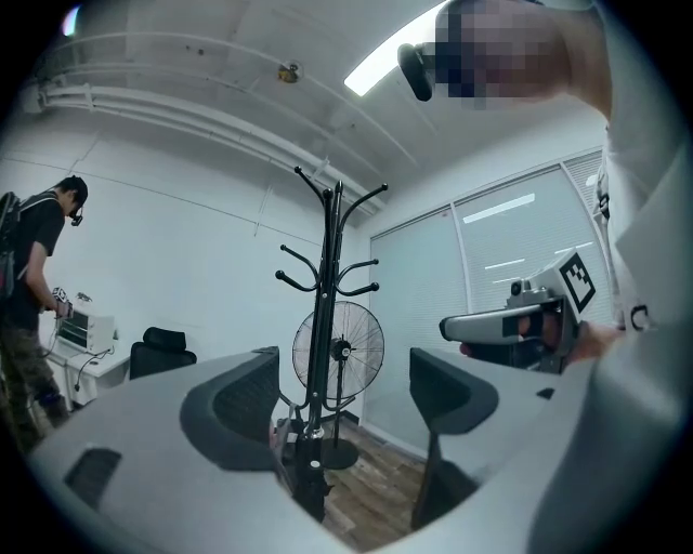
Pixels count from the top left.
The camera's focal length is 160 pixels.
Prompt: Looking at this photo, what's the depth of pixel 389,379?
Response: 1.47m

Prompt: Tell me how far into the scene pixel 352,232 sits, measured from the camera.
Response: 2.32m

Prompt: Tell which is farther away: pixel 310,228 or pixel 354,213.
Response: Pixel 354,213

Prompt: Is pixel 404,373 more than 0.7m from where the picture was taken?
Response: Yes

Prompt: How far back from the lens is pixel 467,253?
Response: 1.18m

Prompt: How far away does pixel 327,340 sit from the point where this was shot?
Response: 0.38m

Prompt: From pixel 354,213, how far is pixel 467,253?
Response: 1.72m

